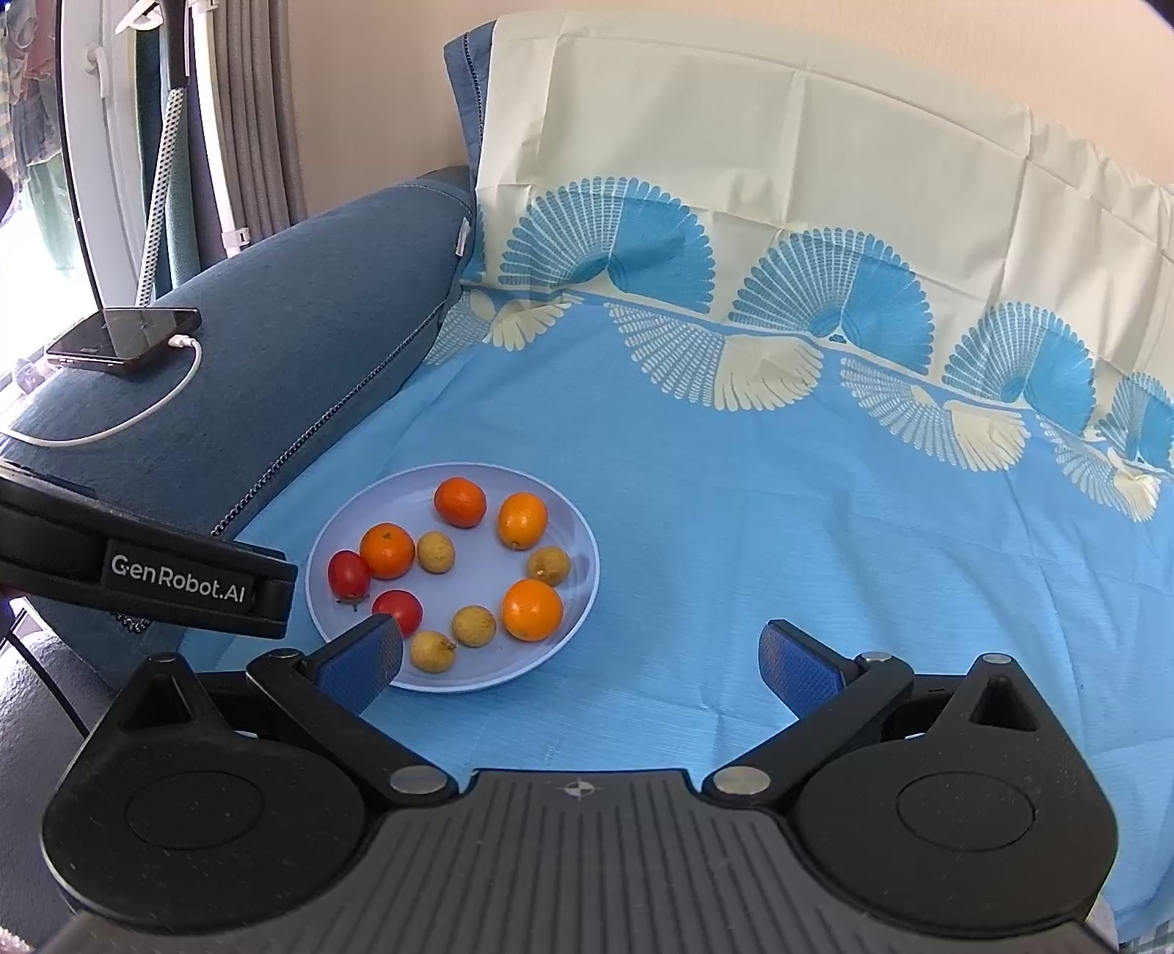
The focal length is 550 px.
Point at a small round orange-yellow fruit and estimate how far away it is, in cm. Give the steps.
Position in the image: (532, 607)
Endpoints: (504, 597), (558, 624)
Span in the image = sqrt((558 - 504)^2 + (624 - 597)^2) = 60 px
Physical span ≈ 3.4 cm
Distance = focal length * physical span / span in the image = 550 * 3.4 / 60 = 31.2 cm
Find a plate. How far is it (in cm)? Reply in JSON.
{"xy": [483, 571], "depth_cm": 35.3}
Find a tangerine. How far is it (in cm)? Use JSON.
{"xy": [389, 551], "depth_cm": 33.0}
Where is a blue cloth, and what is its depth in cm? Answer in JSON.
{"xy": [727, 521], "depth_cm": 40.9}
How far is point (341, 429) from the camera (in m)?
0.448
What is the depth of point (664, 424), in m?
0.488
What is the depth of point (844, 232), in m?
0.532
